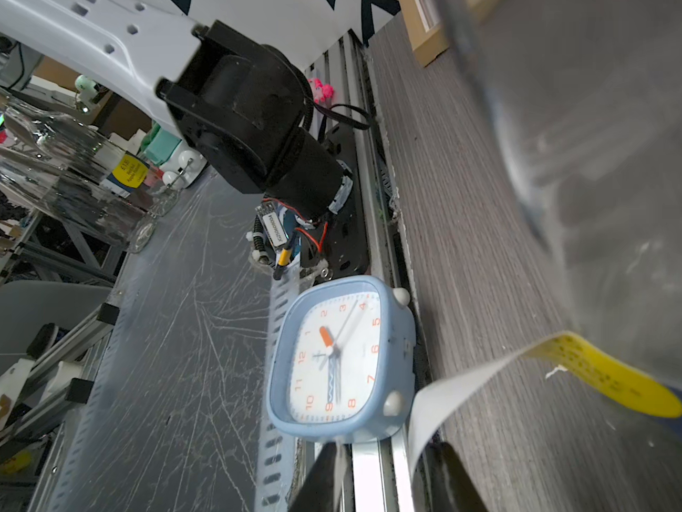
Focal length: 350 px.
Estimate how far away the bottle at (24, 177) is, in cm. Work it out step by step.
Real span ≈ 6.9 cm
Edge pixels: (16, 196), (34, 157)
Span in pixels = √((34 − 16)² + (196 − 157)²) = 43 px
Distance = focal length × real span ÷ span in pixels = 350 × 6.9 ÷ 43 = 56.2 cm
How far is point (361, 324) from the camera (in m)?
0.21
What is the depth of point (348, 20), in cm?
52.0
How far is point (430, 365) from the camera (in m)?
0.21
